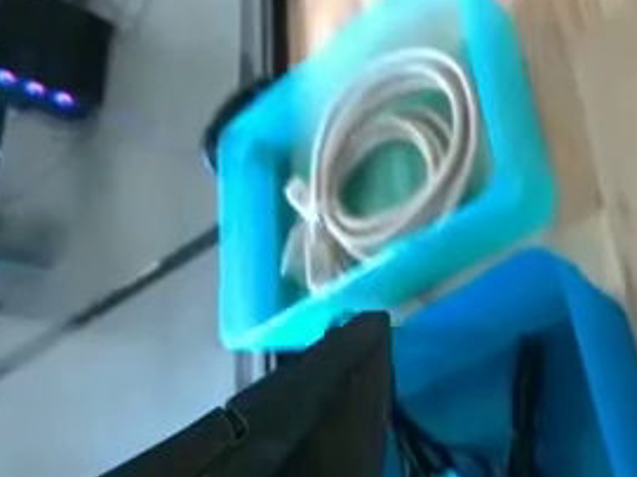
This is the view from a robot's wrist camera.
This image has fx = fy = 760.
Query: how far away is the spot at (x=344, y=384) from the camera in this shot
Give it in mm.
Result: roughly 82 mm
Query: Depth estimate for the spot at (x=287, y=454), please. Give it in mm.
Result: roughly 68 mm
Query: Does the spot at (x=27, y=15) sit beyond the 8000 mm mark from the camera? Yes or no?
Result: no
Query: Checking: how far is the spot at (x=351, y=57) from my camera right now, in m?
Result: roughly 0.574 m
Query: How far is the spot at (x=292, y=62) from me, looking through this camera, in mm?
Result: roughly 718 mm
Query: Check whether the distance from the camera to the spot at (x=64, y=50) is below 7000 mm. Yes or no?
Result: yes
